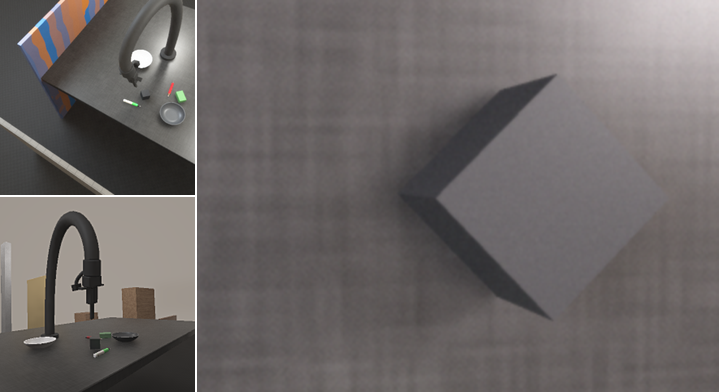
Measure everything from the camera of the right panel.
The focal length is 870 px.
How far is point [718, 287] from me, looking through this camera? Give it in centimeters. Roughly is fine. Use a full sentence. The distance from the camera to point [718, 287] is 25 centimeters.
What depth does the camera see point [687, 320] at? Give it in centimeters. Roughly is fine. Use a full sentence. Point [687, 320] has a depth from the camera of 25 centimeters.
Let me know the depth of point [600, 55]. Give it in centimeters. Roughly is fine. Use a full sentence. By my estimate, point [600, 55] is 24 centimeters from the camera.
